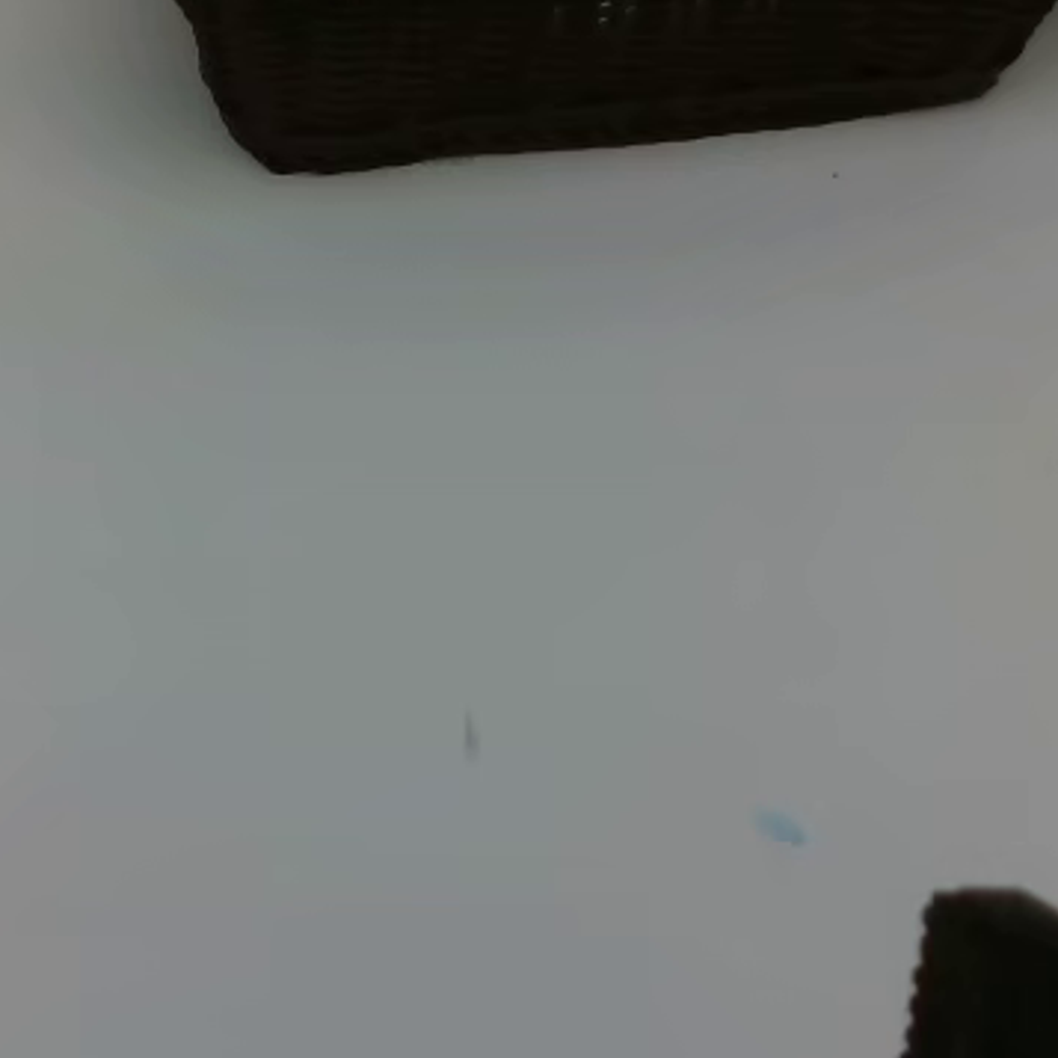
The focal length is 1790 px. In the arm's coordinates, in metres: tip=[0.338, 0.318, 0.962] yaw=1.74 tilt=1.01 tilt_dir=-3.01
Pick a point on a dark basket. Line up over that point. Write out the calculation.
Dark basket: at (626, 22)
Spot straight below the gripper: below the image
Offset right in the image: about 0.106 m
Offset up in the image: about 0.348 m
Image right, in the arm's axes = (cos(yaw), sin(yaw)) = (cos(1.74), sin(1.74)) = (-0.168, 0.986)
Image up, in the arm's axes = (-sin(yaw), cos(yaw)) = (-0.986, -0.168)
Move = offset right * image right + offset up * image up = 0.106 * (-0.168, 0.986) + 0.348 * (-0.986, -0.168) = (-0.361, 0.046) m
New position = tip + move = (0.338, 0.318) + (-0.361, 0.046) = (-0.023, 0.364) m
Length of the move = sqrt((-0.361)^2 + 0.046^2) = 0.364 m
Lined up before the move (within 0.02 m)? 0.364 >= 0.02, so no
